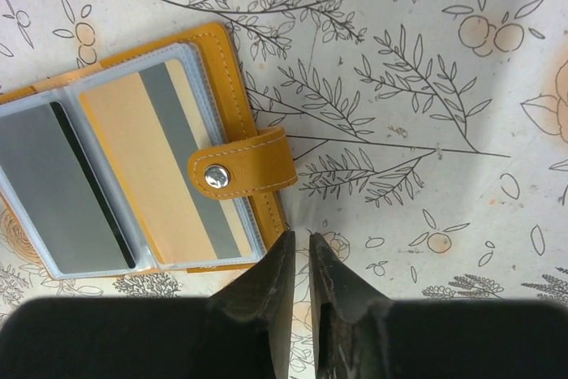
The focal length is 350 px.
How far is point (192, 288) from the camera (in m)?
0.187
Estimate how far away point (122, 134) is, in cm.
14.7
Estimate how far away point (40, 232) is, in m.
0.184
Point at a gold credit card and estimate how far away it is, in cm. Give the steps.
Position in the image: (141, 109)
Opposite edges: (128, 74), (198, 261)
Size in pixels = √((198 − 128)² + (261 − 74)²) = 200 px
Real size ≈ 8.5 cm
Distance from the camera = focal length × real size / size in pixels = 350 × 8.5 / 200 = 14.9 cm
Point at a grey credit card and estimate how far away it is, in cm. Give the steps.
Position in the image: (31, 140)
Opposite edges: (18, 112), (93, 271)
Size in pixels = √((93 − 18)² + (271 − 112)²) = 176 px
Real size ≈ 8.5 cm
Distance from the camera = focal length × real size / size in pixels = 350 × 8.5 / 176 = 16.9 cm
